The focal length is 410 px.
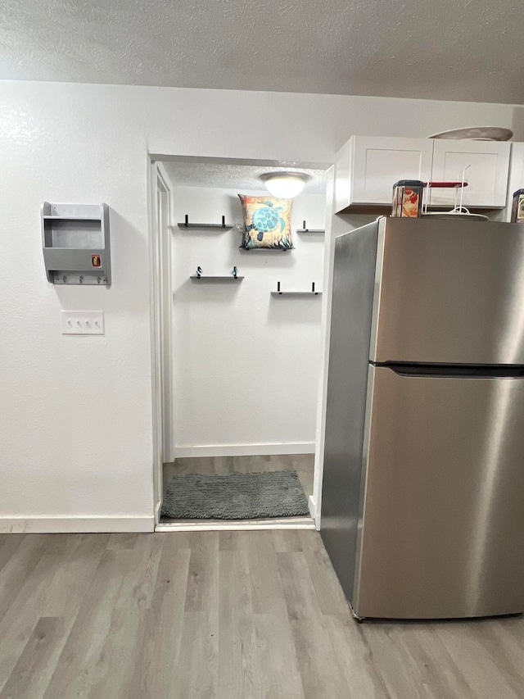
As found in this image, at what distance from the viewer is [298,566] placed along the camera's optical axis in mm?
2090

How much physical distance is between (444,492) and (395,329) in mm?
698

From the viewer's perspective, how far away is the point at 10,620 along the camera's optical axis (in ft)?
5.60

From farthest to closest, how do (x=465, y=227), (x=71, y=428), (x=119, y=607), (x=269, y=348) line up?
(x=269, y=348) > (x=71, y=428) > (x=119, y=607) > (x=465, y=227)

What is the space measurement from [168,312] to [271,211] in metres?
1.13

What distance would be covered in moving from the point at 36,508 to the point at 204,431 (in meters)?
1.41

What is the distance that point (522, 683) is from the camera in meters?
1.49

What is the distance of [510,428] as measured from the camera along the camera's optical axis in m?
1.60

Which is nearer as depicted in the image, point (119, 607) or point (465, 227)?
point (465, 227)

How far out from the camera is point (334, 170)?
83.7 inches

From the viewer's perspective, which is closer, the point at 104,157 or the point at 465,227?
the point at 465,227

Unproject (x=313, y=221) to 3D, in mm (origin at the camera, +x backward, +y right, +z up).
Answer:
(-3324, 425, 1044)

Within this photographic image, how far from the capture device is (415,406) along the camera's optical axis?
157cm

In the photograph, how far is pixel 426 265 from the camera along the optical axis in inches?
58.4

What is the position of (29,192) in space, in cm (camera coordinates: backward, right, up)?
(-203, -116, 78)

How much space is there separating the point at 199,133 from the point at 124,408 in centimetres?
149

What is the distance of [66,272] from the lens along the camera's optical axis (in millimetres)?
2102

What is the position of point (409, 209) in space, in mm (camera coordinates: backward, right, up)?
(-1585, 576, 546)

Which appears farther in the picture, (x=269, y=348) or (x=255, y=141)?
(x=269, y=348)

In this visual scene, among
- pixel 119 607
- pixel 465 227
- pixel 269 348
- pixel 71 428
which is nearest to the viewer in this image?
pixel 465 227

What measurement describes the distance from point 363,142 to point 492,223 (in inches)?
27.6

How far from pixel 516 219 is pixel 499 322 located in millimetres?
488

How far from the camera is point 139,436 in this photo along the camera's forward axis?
2.26 meters
